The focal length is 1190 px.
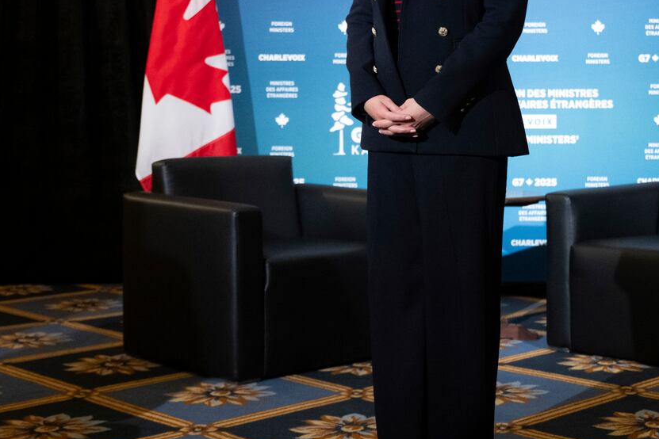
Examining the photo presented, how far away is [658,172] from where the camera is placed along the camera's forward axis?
222 inches

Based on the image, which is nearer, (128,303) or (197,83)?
(128,303)

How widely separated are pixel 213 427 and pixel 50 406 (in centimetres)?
57

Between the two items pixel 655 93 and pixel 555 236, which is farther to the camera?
pixel 655 93

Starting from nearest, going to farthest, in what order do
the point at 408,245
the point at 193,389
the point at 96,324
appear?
1. the point at 408,245
2. the point at 193,389
3. the point at 96,324

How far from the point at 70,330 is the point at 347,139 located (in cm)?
169

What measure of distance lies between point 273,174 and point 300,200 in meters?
0.15

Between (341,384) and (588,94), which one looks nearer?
(341,384)

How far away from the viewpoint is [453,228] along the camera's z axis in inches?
97.0

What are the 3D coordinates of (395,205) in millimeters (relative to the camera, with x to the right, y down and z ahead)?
(139, -29, 2518)

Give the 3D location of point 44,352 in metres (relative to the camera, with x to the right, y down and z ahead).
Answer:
(-1.03, 0.48, 4.46)

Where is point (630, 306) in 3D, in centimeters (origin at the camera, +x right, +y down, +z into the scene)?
(105, 31, 411)

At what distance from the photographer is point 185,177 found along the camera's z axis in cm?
450

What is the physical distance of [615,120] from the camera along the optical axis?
5665 millimetres

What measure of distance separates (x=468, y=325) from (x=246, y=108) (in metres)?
3.59

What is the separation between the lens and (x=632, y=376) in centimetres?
392

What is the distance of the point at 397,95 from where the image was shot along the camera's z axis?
2.47 meters

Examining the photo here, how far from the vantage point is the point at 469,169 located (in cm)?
244

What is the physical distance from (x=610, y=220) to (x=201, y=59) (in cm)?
216

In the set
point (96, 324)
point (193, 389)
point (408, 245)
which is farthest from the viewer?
point (96, 324)

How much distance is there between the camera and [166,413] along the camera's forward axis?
3.55 metres

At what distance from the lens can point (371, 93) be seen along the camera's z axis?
98.2 inches

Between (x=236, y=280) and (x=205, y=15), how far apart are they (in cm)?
210
